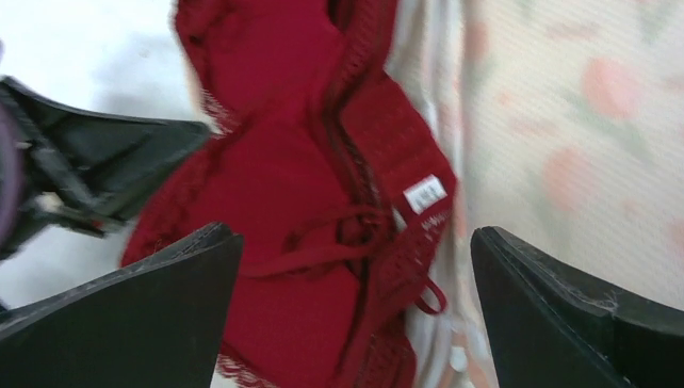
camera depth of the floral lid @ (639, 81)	18.6 centimeters
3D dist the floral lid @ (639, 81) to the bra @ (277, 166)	16.5 centimeters
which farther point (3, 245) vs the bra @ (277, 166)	point (3, 245)
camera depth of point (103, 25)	38.9 centimeters
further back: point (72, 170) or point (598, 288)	point (72, 170)
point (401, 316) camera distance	21.4 centimeters
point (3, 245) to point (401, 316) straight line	22.4 centimeters
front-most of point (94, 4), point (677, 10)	point (677, 10)
